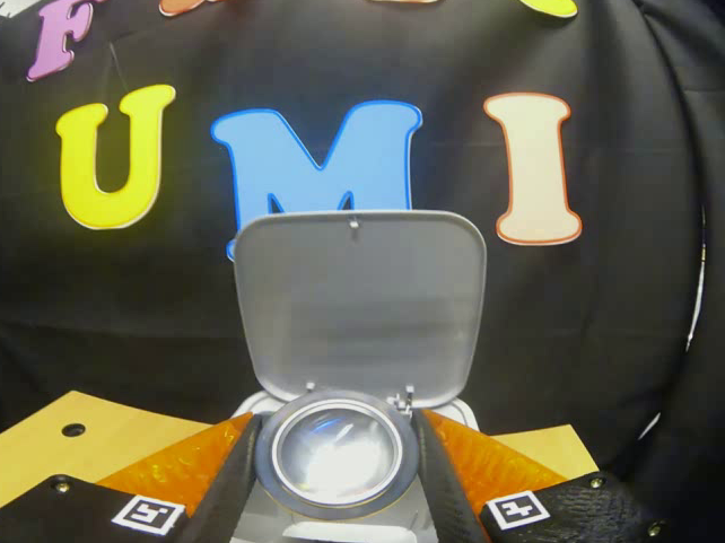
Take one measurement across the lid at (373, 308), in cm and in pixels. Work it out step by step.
Real span ≈ 19.7 cm
Edges: (241, 308), (481, 308)
Apparent span = 481 - 241 = 240 px
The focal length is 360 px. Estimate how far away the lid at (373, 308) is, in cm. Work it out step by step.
Distance = focal length * real span / apparent span = 360 * 19.7 / 240 = 29.6 cm
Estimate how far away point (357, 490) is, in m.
0.103
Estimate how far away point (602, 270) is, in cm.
53.2
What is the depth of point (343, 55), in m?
0.502
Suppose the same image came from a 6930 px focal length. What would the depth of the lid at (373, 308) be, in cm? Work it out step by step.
Distance = focal length * real span / apparent span = 6930 * 19.7 / 240 = 568.8 cm
